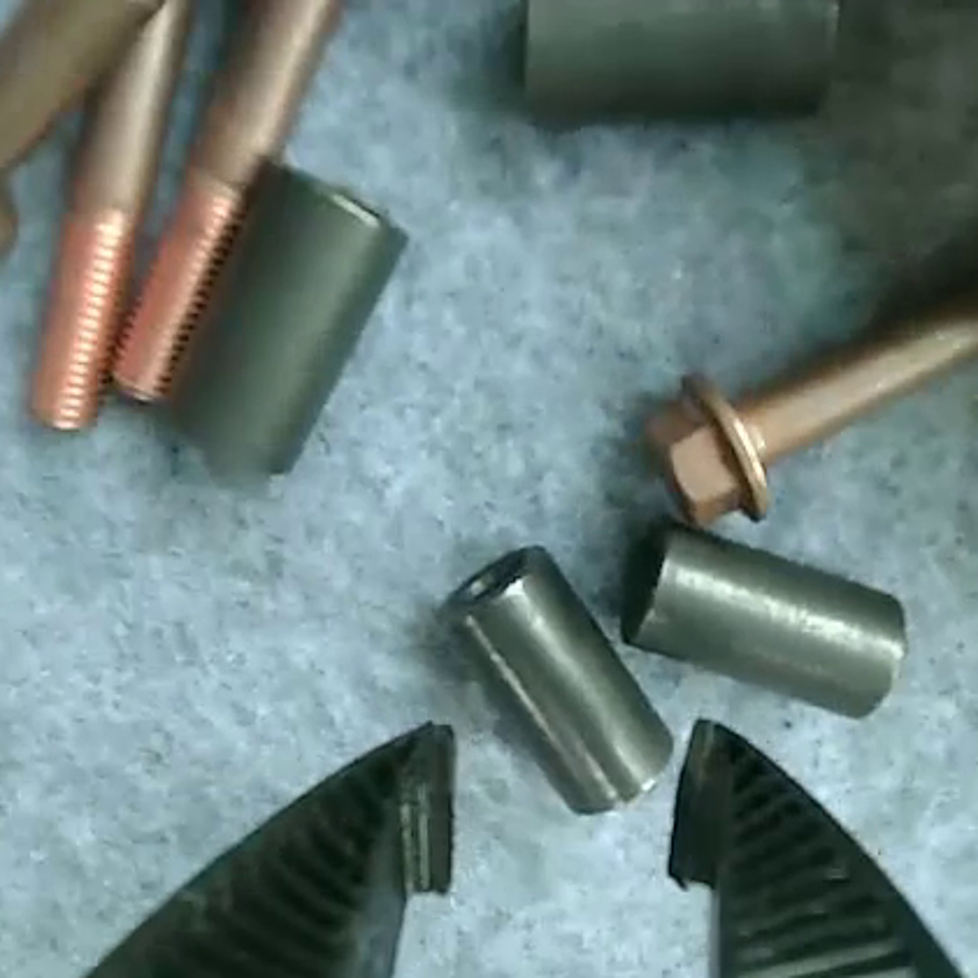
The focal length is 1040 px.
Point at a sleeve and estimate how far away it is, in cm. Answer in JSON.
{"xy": [561, 679], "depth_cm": 13.8}
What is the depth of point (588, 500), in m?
0.145
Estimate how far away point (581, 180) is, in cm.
13.3
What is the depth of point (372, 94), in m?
0.130
